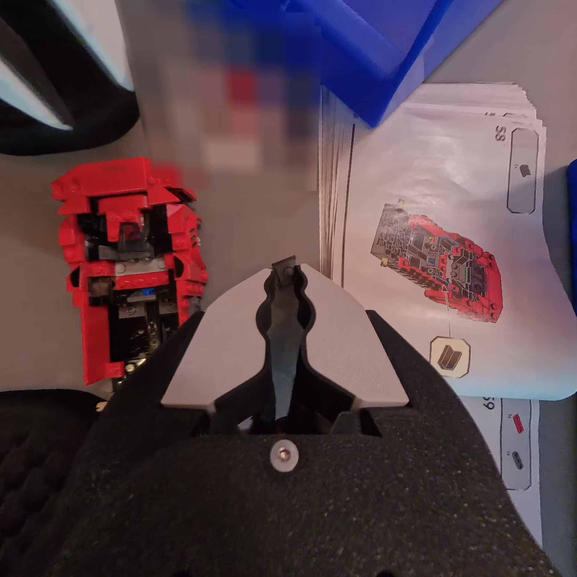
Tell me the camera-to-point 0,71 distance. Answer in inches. ~2.6 inches
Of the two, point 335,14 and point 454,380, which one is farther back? point 454,380
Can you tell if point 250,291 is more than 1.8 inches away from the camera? yes
